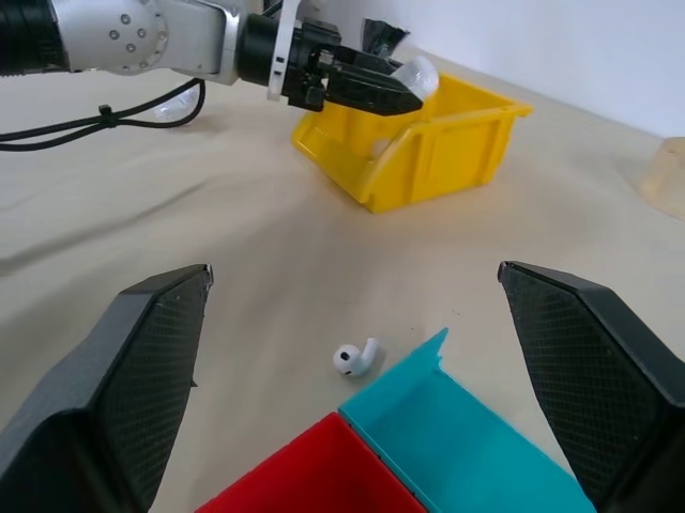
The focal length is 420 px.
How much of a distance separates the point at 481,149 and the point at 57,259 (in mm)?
343

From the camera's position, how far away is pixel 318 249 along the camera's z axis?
0.314 metres

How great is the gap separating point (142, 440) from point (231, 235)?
0.263 metres

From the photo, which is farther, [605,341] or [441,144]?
[441,144]

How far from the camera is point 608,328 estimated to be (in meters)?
0.066

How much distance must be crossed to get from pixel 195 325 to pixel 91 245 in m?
0.254

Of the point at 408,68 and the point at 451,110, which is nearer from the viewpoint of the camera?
the point at 408,68

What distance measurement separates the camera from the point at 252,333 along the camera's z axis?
0.243 meters

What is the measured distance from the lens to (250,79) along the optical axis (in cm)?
31.6

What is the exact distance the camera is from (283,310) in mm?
259

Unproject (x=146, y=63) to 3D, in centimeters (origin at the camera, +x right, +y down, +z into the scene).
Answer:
(-13.0, -13.1, 28.4)

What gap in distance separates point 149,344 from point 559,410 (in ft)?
0.240

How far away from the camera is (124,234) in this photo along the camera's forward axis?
1.025 feet

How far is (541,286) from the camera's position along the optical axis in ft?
0.280

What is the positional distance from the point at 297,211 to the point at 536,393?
282mm

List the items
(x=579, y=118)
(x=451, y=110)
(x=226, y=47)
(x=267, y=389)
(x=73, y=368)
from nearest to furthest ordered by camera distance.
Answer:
(x=73, y=368), (x=267, y=389), (x=226, y=47), (x=451, y=110), (x=579, y=118)

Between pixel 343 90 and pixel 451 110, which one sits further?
pixel 451 110

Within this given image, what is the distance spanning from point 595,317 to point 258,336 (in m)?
0.197

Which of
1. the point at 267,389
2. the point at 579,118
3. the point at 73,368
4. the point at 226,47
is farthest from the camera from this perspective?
the point at 579,118

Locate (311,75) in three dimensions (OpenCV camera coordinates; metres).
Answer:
(-0.018, -0.131, 0.305)

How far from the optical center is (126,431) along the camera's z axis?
0.062 m

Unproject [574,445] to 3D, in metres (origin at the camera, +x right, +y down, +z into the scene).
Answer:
(0.041, 0.033, 0.072)

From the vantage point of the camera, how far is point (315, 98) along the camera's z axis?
0.308m
